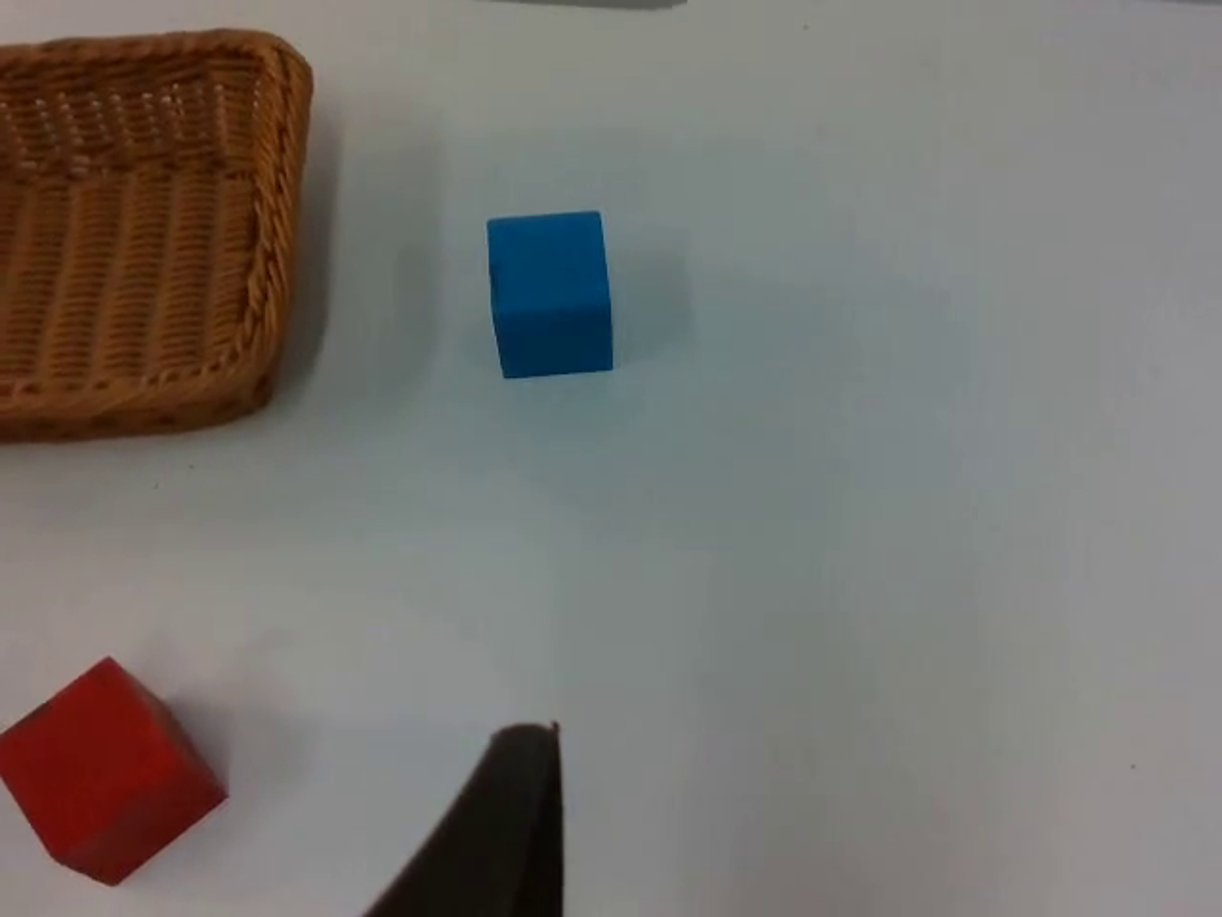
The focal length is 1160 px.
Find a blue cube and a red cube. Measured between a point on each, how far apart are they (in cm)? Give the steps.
Blue cube: at (545, 258), depth: about 48.0 cm
Red cube: at (107, 778), depth: about 38.5 cm
Gap in the image plane: about 23.5 cm
Depth gap = 48.0 - 38.5 = 9.5 cm
Total distance = sqrt(gap in the image plane^2 + depth gap^2) = sqrt(23.5^2 + 9.5^2) = 25.3 cm
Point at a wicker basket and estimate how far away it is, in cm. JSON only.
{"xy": [155, 151], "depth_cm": 55.5}
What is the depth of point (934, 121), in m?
0.574
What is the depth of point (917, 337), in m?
0.513
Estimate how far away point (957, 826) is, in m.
0.413
